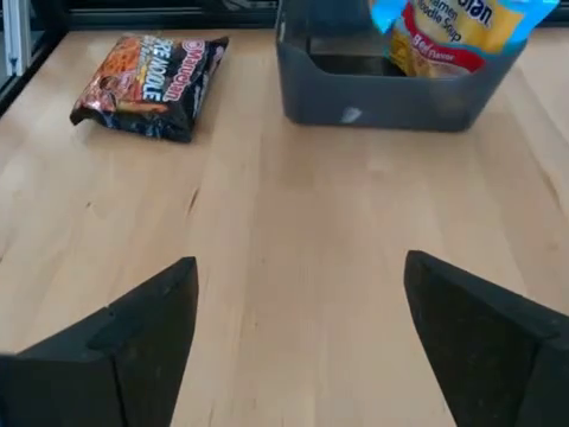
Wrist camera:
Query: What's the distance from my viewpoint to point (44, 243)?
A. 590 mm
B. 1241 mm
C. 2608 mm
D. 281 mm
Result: D
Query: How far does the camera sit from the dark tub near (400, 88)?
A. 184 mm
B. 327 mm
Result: B
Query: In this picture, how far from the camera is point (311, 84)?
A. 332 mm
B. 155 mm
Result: A
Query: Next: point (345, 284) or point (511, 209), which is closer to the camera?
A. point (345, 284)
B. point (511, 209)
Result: A
